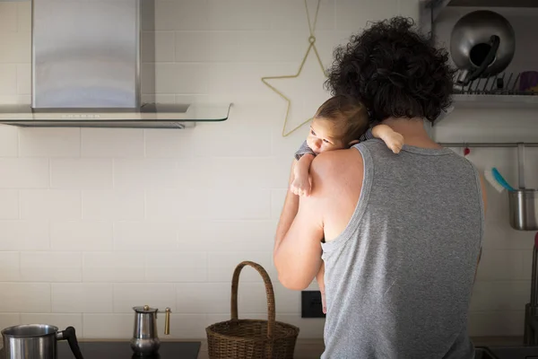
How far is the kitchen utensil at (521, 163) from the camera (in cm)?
256.2
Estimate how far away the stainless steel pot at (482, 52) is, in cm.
229.9
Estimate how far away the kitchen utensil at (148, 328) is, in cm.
238.1
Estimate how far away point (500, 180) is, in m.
2.574
